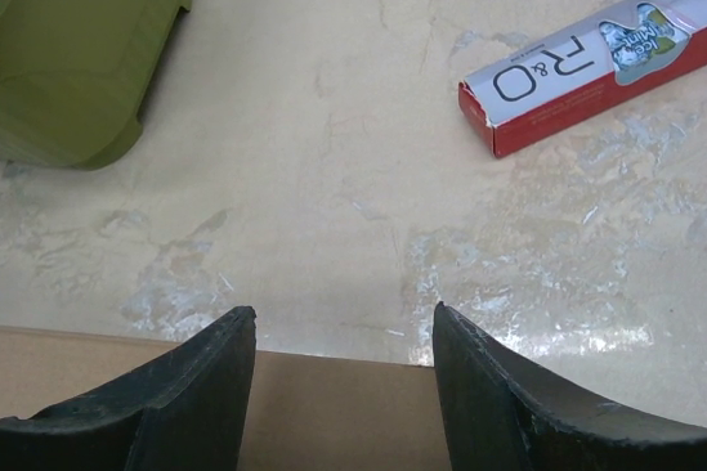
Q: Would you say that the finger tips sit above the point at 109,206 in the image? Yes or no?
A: No.
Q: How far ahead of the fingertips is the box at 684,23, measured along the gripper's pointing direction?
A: Approximately 9.1 inches.
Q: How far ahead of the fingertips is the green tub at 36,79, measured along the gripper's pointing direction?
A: Approximately 9.1 inches.
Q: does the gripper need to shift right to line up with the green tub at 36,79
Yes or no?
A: No.
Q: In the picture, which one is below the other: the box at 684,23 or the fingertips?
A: The fingertips.
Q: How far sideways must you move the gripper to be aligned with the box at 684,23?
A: 8.4 inches to the right.
